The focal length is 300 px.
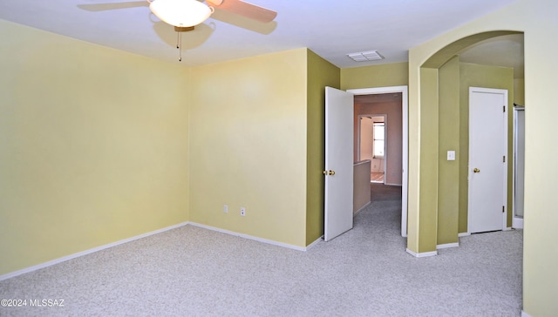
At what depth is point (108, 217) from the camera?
3684mm

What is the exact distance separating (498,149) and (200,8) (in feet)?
15.0

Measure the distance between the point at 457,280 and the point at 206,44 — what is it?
3586 mm

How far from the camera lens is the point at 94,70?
3.49 m

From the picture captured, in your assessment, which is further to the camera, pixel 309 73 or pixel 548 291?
pixel 309 73

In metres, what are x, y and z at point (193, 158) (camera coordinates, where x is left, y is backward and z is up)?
(1.33, -4.68, -0.01)

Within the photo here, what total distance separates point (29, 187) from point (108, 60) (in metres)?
1.65

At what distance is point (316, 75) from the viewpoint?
3.83 meters

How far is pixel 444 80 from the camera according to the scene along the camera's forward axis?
3684mm

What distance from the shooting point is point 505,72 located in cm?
438

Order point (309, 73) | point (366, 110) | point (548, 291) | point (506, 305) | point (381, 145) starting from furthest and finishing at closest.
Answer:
point (381, 145) > point (366, 110) > point (309, 73) > point (506, 305) > point (548, 291)

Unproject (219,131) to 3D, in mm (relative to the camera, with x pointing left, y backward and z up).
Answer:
(868, -4383, 399)

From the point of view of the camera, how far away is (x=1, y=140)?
110 inches

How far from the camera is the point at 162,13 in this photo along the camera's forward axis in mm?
1610

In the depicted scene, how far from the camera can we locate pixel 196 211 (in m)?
4.65

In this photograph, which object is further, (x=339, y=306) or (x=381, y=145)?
(x=381, y=145)

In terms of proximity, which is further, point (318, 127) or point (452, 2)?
point (318, 127)

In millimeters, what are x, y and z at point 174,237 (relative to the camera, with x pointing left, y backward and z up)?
(1418, -4105, -1074)

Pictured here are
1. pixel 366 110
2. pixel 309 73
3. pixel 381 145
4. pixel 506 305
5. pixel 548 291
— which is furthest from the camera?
pixel 381 145

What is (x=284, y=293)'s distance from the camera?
8.51 feet

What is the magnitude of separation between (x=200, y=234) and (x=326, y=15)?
3.20 metres

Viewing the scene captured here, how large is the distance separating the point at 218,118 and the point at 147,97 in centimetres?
98

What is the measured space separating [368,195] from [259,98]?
147 inches
